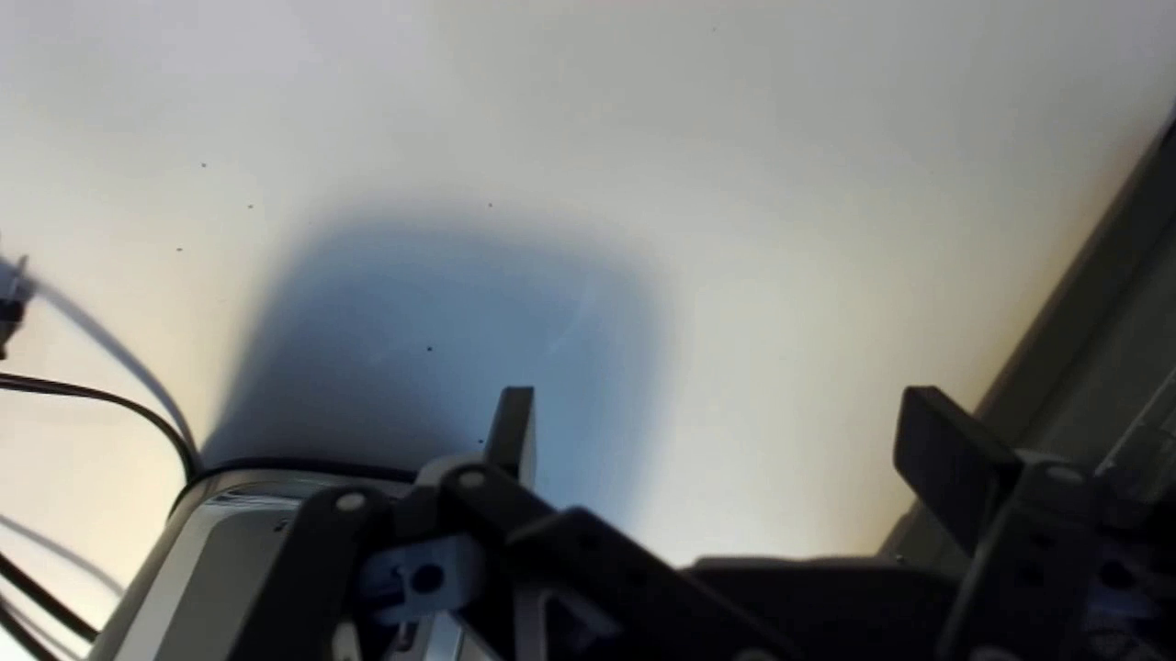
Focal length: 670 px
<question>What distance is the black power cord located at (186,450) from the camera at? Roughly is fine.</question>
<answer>0.36m.</answer>
